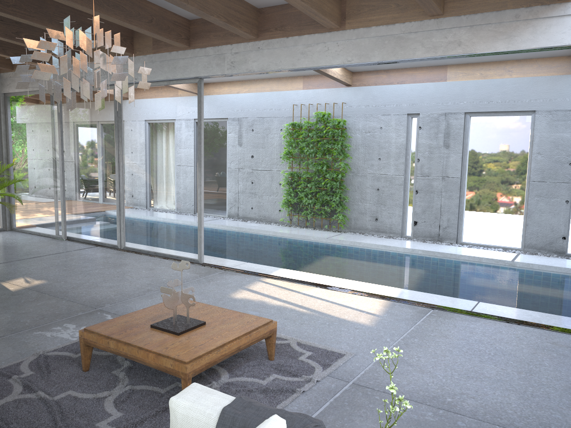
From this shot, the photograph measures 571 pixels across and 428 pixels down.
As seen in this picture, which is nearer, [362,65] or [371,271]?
[362,65]

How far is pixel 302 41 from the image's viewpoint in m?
6.00

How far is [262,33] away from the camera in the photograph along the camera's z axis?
6.30 meters

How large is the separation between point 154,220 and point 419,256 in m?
4.55

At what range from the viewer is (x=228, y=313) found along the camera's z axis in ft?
13.6

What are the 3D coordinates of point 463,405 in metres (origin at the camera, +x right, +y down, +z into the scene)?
(1.23, 1.32, 3.40)

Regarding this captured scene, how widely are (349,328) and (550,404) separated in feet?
6.15

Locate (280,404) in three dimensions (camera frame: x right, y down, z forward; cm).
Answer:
(-3, 129, 335)

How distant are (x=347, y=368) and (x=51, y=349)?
8.16 ft

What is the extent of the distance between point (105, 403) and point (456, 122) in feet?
26.1

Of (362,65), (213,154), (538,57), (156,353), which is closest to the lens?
(156,353)

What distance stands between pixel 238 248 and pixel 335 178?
9.13ft

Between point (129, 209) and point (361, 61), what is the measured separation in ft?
15.2

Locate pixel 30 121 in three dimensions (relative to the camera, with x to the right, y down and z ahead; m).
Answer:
(-4.82, -1.76, 9.37)

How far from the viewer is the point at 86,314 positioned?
201 inches

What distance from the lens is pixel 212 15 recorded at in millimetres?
5599

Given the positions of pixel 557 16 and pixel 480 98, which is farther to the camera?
pixel 480 98

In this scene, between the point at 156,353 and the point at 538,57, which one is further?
the point at 538,57

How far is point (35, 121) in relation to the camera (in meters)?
9.30

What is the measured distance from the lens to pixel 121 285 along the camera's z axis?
620 cm

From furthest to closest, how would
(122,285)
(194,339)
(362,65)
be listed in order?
1. (122,285)
2. (362,65)
3. (194,339)

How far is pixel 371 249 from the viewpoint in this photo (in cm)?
912

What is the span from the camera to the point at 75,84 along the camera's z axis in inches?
107
